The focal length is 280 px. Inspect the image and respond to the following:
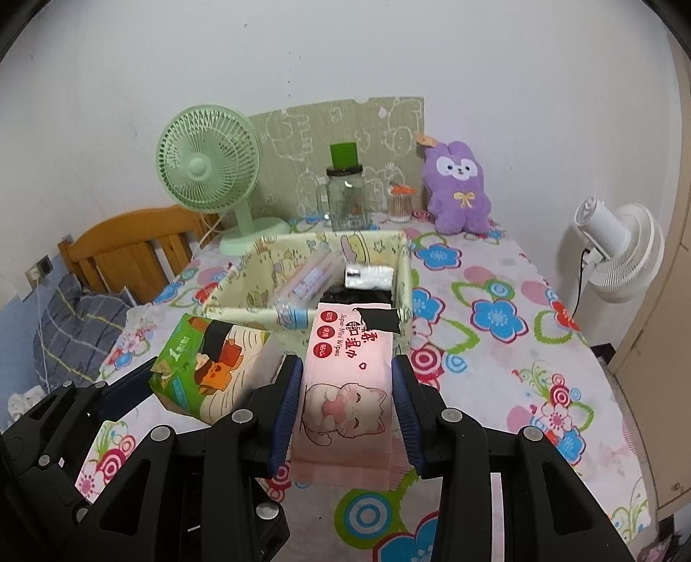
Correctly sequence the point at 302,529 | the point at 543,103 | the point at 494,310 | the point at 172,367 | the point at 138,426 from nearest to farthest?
the point at 172,367 < the point at 302,529 < the point at 138,426 < the point at 494,310 < the point at 543,103

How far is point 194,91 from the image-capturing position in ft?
1.663

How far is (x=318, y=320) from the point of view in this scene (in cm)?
13.7

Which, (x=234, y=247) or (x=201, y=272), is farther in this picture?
(x=234, y=247)

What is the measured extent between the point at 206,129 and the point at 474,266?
0.504 metres

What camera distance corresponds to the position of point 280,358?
0.447 ft

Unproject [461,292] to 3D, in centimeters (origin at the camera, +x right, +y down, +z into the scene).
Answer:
(16.5, 1.6, 37.0)

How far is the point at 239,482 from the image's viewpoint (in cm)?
4.9

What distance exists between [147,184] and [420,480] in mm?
929

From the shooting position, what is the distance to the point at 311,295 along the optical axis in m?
0.304

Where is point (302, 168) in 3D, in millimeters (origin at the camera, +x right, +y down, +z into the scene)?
(-103, -272, 629)

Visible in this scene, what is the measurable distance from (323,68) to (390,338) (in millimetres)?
622

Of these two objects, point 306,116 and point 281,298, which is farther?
point 306,116

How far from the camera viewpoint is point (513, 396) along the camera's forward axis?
22.3cm

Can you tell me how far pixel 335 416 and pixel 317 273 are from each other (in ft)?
0.727

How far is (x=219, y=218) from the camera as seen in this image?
2.343 feet

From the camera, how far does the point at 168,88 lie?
1.618ft

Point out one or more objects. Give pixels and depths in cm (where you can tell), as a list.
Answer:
- tissue pack (209, 367): 12.2 cm
- white fan (619, 255)
- pale fabric storage box (405, 273): 25.2 cm
